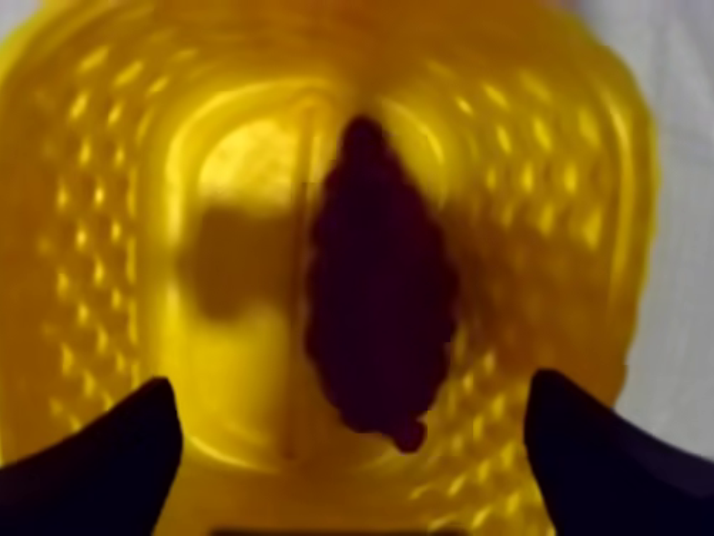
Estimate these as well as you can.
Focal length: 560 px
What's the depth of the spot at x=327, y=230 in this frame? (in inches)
Roughly 8.4 inches from the viewpoint.
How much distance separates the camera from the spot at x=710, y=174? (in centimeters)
About 22.8 centimeters from the camera.
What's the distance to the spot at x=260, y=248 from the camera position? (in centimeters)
I'd estimate 21.5 centimeters.
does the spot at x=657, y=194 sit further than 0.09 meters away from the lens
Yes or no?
yes
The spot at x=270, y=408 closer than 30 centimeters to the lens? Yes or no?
yes
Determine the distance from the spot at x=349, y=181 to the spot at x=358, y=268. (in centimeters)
Close to 3.4 centimeters.
